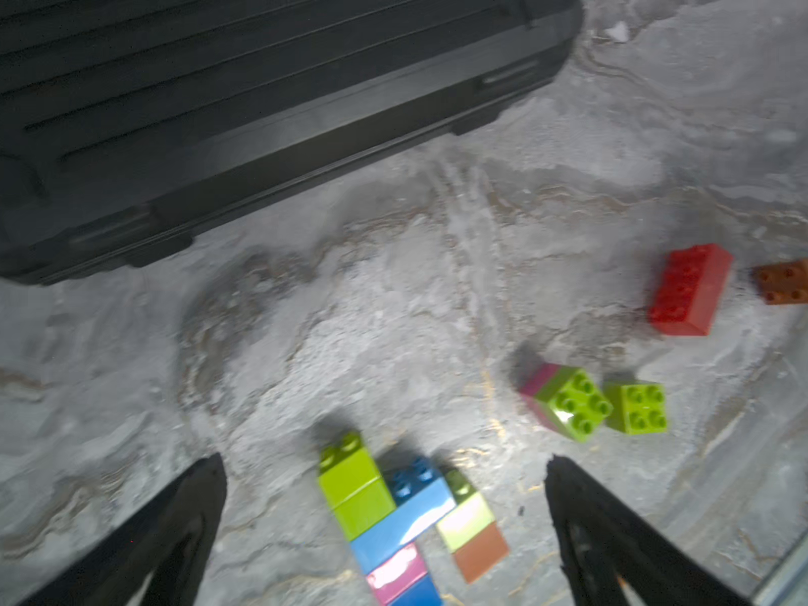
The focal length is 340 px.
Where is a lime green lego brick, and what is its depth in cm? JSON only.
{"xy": [464, 522], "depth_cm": 20.4}
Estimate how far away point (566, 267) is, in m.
0.266
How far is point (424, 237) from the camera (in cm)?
25.3
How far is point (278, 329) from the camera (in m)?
0.231
